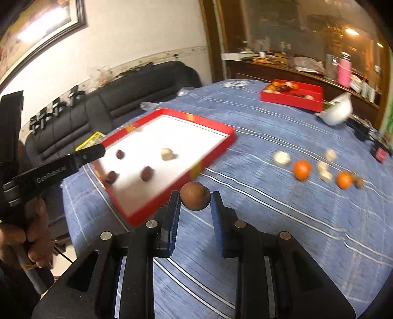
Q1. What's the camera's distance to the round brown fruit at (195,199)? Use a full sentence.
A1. In this image, the depth of the round brown fruit at (195,199) is roughly 4.2 inches.

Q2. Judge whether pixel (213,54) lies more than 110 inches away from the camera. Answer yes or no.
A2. No.

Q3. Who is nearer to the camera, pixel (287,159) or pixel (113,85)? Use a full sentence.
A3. Of the two, pixel (287,159) and pixel (113,85), the one nearest the camera is pixel (287,159).

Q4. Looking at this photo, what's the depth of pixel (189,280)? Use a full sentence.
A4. The distance from the camera to pixel (189,280) comes out to 5.1 inches.

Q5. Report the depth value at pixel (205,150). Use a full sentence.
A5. Relative to the camera, pixel (205,150) sits at a depth of 11.6 inches.

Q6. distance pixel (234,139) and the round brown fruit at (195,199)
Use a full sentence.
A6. The actual distance between pixel (234,139) and the round brown fruit at (195,199) is close to 9.0 inches.

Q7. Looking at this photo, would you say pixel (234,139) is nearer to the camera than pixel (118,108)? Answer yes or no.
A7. Yes.

